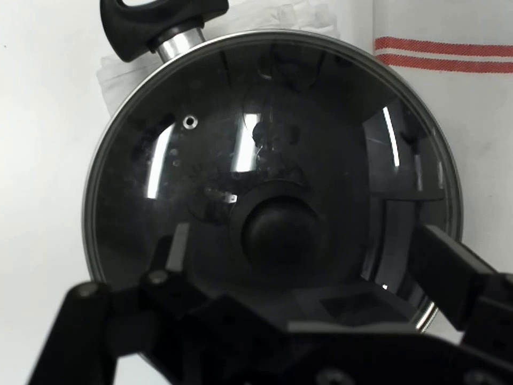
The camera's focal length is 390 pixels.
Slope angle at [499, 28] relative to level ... 3°
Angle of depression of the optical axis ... 84°
